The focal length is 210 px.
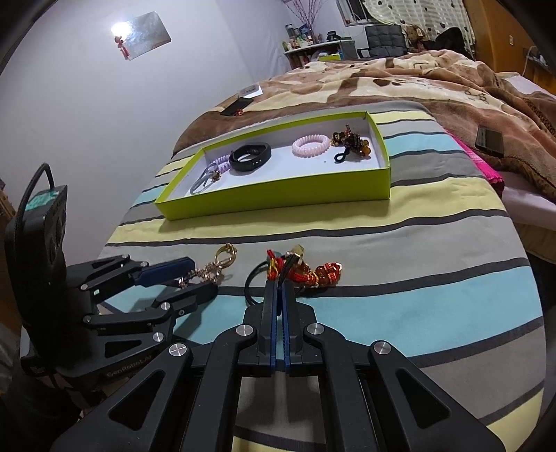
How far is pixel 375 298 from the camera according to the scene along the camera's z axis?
0.121 m

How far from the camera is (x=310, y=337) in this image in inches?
2.94

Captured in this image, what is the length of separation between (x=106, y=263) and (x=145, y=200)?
258mm

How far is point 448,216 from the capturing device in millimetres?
132

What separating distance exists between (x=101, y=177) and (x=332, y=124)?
1.531 metres

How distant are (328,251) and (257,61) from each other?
7.721 ft

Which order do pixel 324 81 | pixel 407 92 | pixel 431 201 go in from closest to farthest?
pixel 431 201 < pixel 407 92 < pixel 324 81

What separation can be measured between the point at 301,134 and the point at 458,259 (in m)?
0.254

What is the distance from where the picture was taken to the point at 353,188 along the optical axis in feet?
0.555

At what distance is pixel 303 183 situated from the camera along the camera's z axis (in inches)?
6.99

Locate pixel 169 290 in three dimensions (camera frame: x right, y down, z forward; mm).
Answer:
(-106, 56, 186)

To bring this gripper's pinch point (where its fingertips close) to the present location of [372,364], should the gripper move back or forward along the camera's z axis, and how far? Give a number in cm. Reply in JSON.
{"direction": "back", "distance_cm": 7.0}

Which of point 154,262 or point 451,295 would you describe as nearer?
point 451,295

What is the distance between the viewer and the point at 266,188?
19.1 cm

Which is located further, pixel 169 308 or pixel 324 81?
pixel 324 81

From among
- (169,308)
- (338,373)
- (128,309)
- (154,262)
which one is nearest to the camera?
(338,373)

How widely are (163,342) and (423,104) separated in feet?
2.263

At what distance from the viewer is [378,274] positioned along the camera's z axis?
5.14 inches

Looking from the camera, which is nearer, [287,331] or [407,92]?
[287,331]

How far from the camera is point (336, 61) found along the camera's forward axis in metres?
1.255

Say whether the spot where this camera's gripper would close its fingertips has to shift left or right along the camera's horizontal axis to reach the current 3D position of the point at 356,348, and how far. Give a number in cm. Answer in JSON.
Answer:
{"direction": "right", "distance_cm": 3.0}

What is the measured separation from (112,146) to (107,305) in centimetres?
142.4

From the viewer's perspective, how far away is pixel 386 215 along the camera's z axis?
0.159 m

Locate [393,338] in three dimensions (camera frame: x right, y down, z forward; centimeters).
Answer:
(6.8, 6.1, 10.0)

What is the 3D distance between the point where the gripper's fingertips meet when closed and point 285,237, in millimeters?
62

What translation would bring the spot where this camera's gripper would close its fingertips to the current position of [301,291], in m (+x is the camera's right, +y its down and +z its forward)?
(0.016, 0.003, 0.014)

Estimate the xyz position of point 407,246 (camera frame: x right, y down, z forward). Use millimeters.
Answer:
(95, 9, 135)
